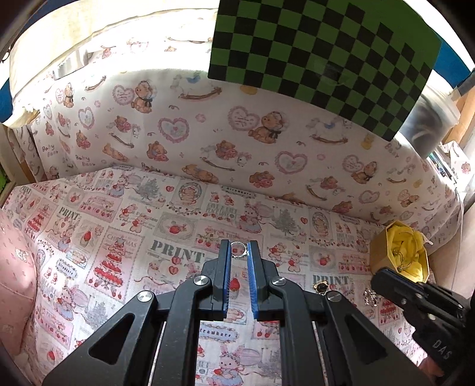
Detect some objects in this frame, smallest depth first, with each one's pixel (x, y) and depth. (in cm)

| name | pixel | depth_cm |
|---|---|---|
| silver chain jewelry | [370, 297] | 16.4 |
| yellow box | [379, 251] | 18.9 |

